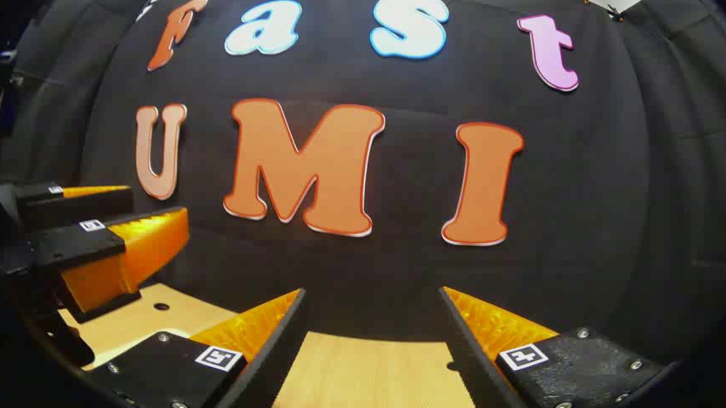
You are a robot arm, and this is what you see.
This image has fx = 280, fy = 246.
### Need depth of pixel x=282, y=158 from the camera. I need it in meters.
Looks like 0.561 meters.

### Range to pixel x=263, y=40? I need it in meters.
Roughly 0.537 meters from the viewpoint.

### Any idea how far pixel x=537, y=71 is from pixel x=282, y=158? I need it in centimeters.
Roughly 65.0 centimeters.

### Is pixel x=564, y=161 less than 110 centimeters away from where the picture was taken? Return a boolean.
True

